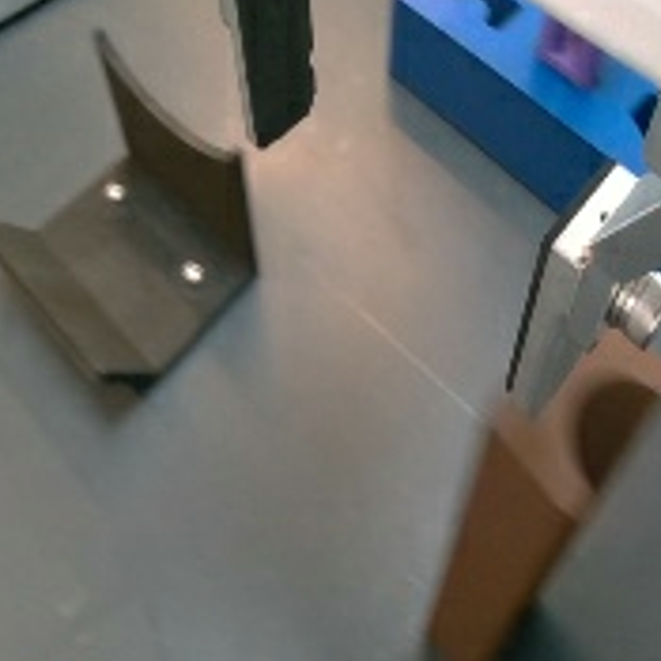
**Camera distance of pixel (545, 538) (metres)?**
Approximately 0.15 m

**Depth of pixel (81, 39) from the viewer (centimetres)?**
Approximately 47 cm

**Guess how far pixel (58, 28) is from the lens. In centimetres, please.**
Approximately 48 cm

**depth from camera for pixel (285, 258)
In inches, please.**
Approximately 15 in

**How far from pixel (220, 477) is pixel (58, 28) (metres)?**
Approximately 0.34 m

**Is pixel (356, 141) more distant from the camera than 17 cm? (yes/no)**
Yes

